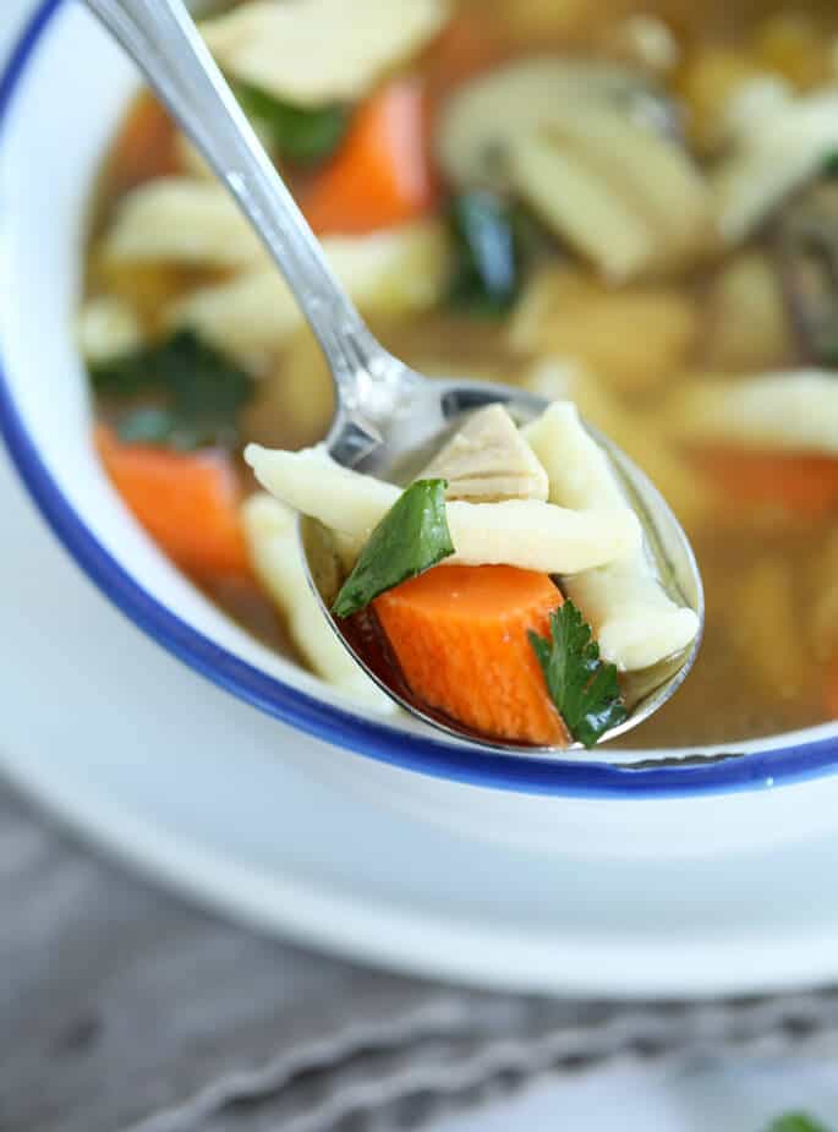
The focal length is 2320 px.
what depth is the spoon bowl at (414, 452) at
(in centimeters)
31.0 cm
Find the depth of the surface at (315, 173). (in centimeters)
36.8 cm
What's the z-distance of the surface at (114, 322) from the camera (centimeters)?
35.8 cm
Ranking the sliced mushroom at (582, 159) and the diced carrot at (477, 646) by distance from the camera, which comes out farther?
the sliced mushroom
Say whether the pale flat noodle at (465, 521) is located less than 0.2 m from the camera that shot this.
no
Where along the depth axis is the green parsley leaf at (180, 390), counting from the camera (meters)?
0.351 m
